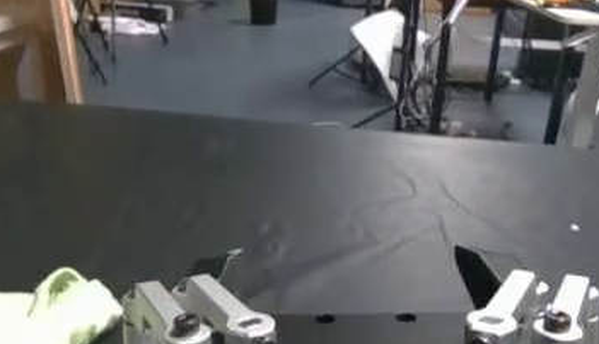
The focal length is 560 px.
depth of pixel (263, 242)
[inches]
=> Maybe 16 in.
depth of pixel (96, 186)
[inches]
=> Maybe 19 in.
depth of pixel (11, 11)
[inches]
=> Maybe 47 in.
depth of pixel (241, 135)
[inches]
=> Maybe 23 in.
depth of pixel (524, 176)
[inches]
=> Maybe 20 in.
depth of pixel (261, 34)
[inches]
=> Maybe 191 in.
